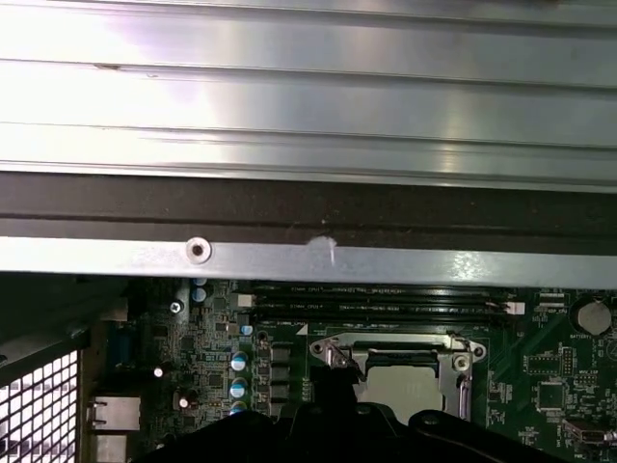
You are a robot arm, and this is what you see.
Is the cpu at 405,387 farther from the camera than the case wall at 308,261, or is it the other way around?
The cpu.

